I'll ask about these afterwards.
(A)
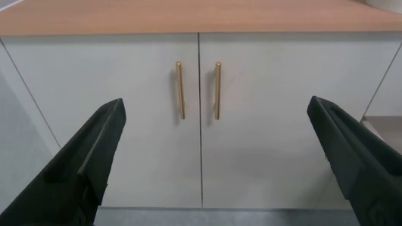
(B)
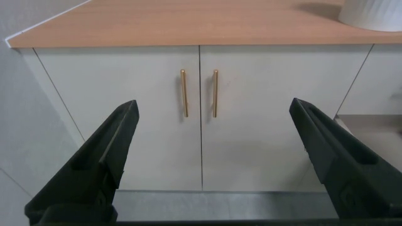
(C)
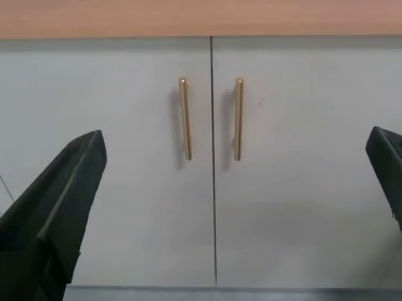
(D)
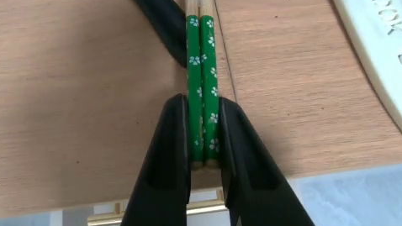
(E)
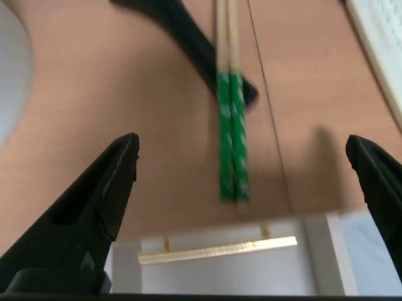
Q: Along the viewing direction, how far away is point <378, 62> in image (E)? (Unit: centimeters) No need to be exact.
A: Approximately 17 cm
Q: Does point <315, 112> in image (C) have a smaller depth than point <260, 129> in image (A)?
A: Yes
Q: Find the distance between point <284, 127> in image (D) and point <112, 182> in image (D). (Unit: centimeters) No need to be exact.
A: Approximately 10 cm
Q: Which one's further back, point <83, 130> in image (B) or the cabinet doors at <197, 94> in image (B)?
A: Point <83, 130> in image (B)
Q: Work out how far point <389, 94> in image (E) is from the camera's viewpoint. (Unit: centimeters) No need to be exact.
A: Approximately 17 cm
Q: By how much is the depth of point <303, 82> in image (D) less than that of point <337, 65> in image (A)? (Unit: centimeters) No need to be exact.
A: 34 cm
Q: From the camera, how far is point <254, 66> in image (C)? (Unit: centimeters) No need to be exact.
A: Approximately 49 cm
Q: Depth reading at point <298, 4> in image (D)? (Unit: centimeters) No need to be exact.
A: Approximately 18 cm
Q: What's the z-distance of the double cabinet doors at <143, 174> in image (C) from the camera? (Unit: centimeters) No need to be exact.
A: Approximately 63 cm
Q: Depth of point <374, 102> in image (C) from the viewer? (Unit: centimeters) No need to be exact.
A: Approximately 52 cm
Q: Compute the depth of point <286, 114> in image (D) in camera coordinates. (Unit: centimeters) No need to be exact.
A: Approximately 16 cm
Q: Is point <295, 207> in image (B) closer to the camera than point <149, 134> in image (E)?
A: No
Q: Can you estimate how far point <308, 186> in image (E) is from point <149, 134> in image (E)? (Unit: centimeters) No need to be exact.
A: Approximately 11 cm
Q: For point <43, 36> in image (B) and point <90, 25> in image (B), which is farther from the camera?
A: Point <90, 25> in image (B)
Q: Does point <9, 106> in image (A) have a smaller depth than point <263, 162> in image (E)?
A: No
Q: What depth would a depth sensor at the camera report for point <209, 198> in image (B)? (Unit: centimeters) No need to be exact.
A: Approximately 96 cm
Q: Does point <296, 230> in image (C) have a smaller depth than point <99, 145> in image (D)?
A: No
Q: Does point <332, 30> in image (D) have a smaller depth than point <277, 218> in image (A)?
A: Yes
